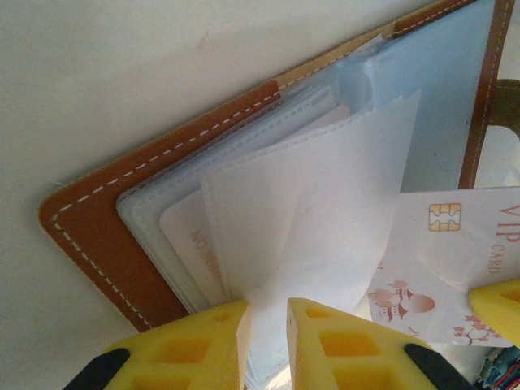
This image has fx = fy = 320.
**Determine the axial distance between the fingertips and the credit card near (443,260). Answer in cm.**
2.1 cm.

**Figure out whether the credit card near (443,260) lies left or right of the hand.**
Right.

